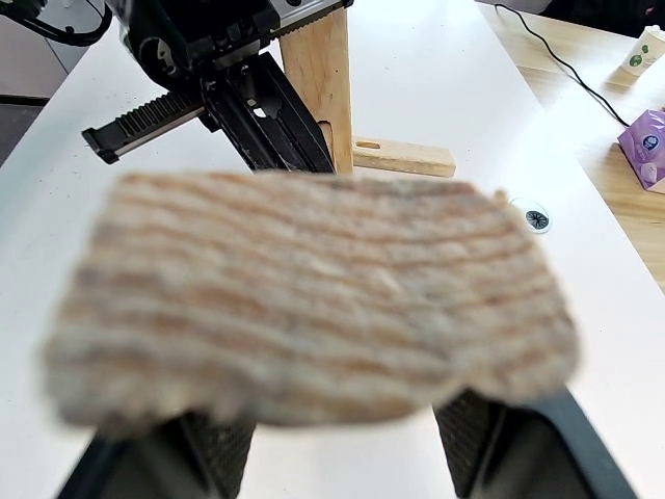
pixel column 509, row 370 depth (from camera): 5.9 cm.
dist pixel column 509, row 370 to pixel column 316, row 403: 3.8 cm.
range pixel column 229, row 62 to pixel column 436, row 373: 14.0 cm.
measured depth of pixel column 503, row 327: 6.7 cm.
depth of pixel column 166, row 238: 8.4 cm.
pixel column 229, row 62 distance from viewpoint: 13.0 cm.
camera-to-pixel column 316, row 403 distance: 6.4 cm.
pixel column 436, row 373 z-depth: 6.5 cm.
